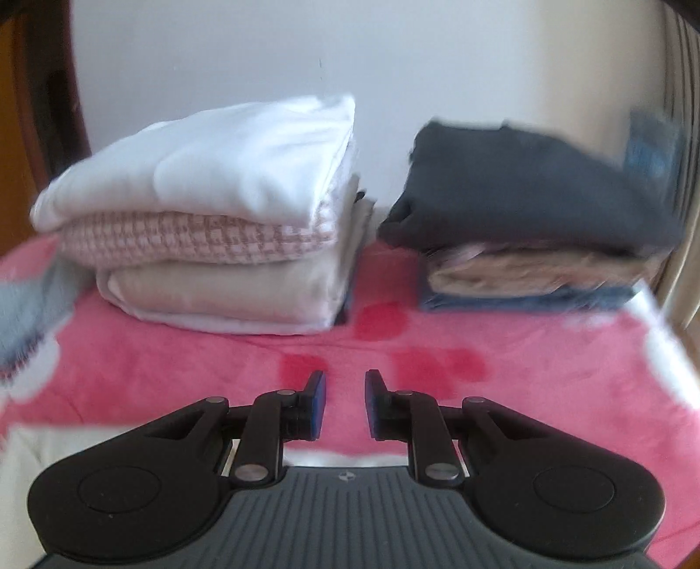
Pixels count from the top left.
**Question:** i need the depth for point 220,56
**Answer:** 34.5 in

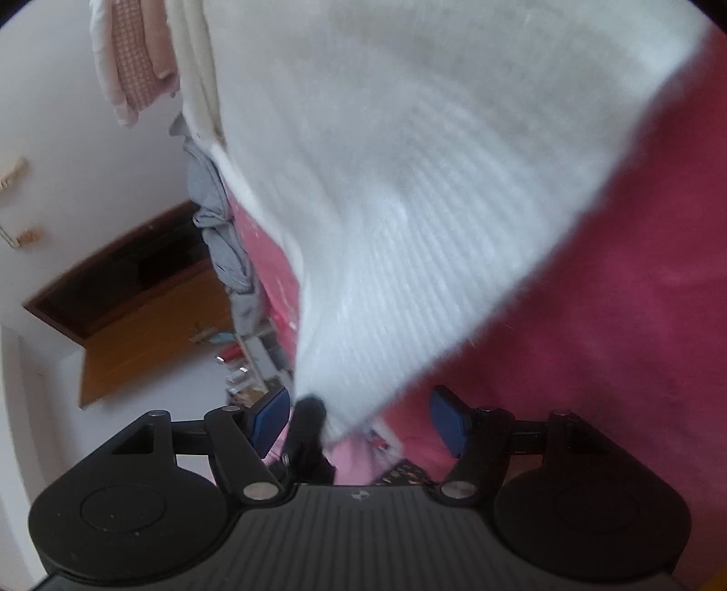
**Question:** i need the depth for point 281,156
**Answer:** 7.8 in

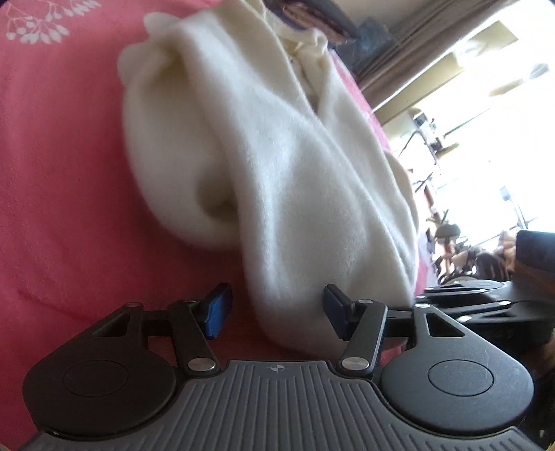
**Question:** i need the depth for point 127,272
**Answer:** 3.8 in

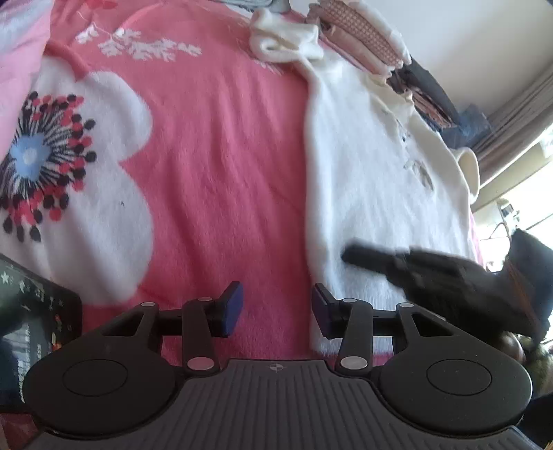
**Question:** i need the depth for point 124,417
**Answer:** 1.5 in

